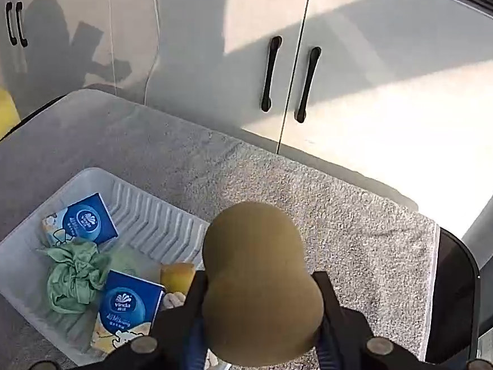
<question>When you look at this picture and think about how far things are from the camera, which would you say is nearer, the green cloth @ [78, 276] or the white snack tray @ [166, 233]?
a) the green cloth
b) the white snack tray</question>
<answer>a</answer>
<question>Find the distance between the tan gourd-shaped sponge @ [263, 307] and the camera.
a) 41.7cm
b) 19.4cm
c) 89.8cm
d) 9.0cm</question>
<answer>d</answer>
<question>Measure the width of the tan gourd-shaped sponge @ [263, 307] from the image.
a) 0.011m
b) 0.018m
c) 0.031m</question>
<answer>c</answer>
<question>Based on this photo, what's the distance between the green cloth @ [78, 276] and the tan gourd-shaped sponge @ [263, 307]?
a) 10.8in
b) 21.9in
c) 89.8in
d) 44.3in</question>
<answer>a</answer>
